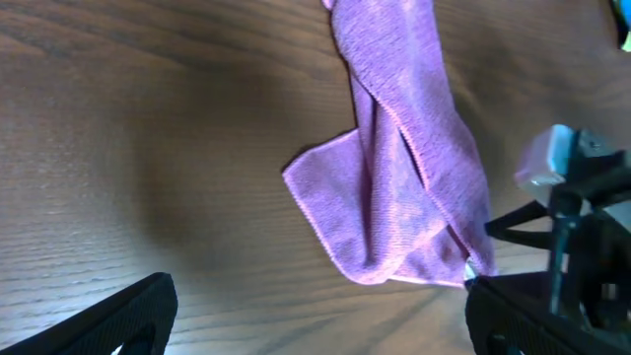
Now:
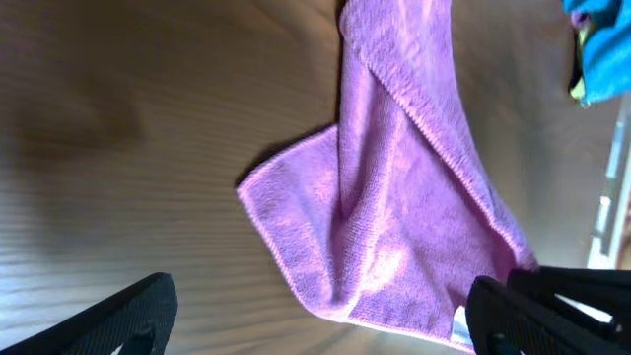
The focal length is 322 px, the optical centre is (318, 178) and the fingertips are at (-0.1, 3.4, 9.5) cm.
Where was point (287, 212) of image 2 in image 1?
[321, 189]
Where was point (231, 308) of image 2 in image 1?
[303, 285]
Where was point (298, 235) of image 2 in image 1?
[332, 208]
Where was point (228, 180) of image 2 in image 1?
[275, 169]
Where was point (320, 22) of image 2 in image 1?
[328, 58]
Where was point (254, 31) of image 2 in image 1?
[280, 78]
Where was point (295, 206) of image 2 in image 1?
[327, 184]
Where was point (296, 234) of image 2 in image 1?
[330, 207]
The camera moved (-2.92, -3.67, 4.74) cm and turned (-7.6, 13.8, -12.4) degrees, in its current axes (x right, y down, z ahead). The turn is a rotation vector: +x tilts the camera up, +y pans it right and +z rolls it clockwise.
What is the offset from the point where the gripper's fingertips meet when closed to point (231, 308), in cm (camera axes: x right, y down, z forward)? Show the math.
In image 1: (303, 285)
Lens distortion: small
With the camera's turn undone = (303, 285) rotated by (7.6, -13.8, 12.4) degrees = (206, 229)
Shift in y = 229 − 308 = -79 px
Pixels from centre = 229 − 178 = 51 px
Depth = (focal length × move down − pixels from centre × move ahead) ÷ shift = (322 × (-3.67) − 51 × 4.74) ÷ (-79) = (-1181.74 − 241.74) ÷ (-79) = -1423.48 ÷ (-79) = 18.0 cm
Right of the camera = (x − centre x) × depth ÷ focal length = (231 − 318) × 18.0 ÷ 322 = -4.9 cm
Down from the camera = (y − centre y) × depth ÷ focal length = (308 − 178) × 18.0 ÷ 322 = 7.3 cm
From the fingertips = (right, down, depth) − fingertips = (-4.9, 7.3, 18.0) − (-0.1, 3.4, 9.5) = (-4.8, 3.9, 8.5) cm
Would closing now pinch that exact spot? no
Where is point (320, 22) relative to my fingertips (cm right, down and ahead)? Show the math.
In image 1: (328, 58)
Lens distortion: small
With the camera's turn undone = (328, 58) rotated by (7.6, -13.8, 12.4) degrees = (281, 2)
Shift in x = 281 − 320 = -39 px
Pixels from centre = 281 − 318 = -37 px
Depth = (focal length × move right − pixels from centre × move ahead) ÷ shift = (322 × (-2.92) − (-37) × 4.74) ÷ (-39) = (-940.24 − (-175.38)) ÷ (-39) = -764.86 ÷ (-39) = 19.6 cm
Right of the camera = (x − centre x) × depth ÷ focal length = (320 − 318) × 19.6 ÷ 322 = 0.1 cm
Down from the camera = (y − centre y) × depth ÷ focal length = (22 − 178) × 19.6 ÷ 322 = -9.5 cm
From the fingertips = (right, down, depth) − fingertips = (0.1, -9.5, 19.6) − (-0.1, 3.4, 9.5) = (0.2, -12.9, 10.1) cm
Would closing now pinch that exact spot? no
